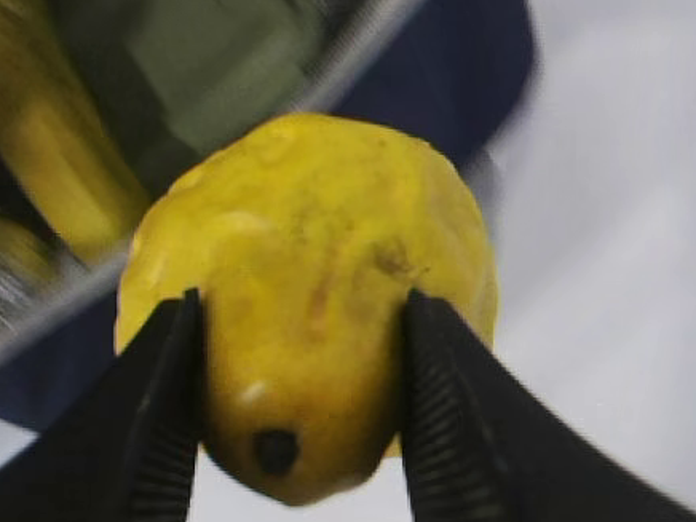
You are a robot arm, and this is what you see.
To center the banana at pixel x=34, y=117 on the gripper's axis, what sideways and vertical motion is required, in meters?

It's 0.098 meters left and 0.028 meters down.

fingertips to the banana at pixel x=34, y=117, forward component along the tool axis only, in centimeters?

About 18.7 centimeters.

